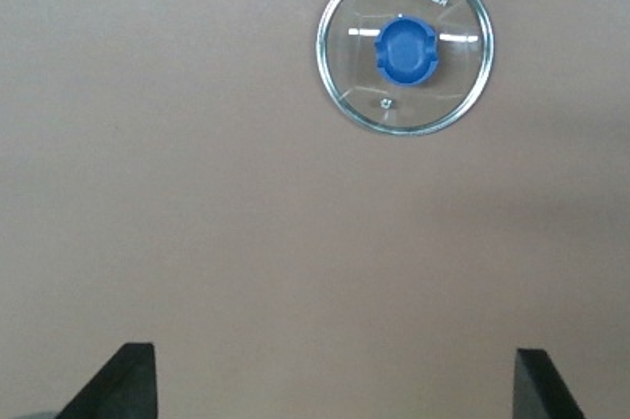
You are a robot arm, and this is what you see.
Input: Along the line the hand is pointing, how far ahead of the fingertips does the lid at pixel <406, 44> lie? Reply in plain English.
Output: The axial distance from the jaws to the lid at pixel <406, 44> is 396 mm.
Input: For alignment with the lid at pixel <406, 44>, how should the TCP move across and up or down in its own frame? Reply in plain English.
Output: The alignment correction needed for the lid at pixel <406, 44> in the gripper's frame is 38 mm to the right and 127 mm up.
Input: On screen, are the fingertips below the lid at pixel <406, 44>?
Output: Yes.
